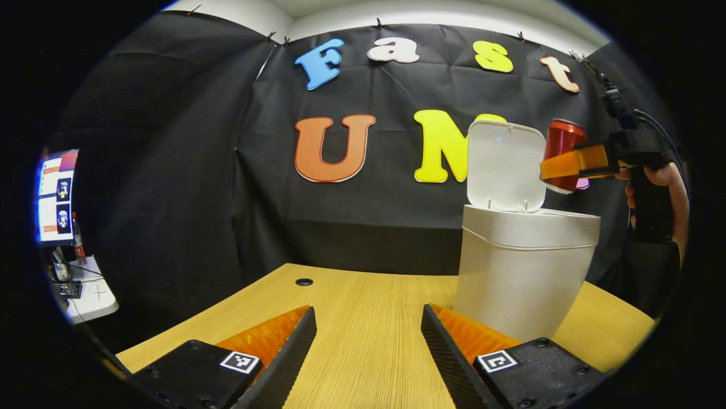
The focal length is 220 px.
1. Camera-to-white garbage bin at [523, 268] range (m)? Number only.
0.189
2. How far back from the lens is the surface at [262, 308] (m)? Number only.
0.363
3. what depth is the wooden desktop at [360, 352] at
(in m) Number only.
0.263
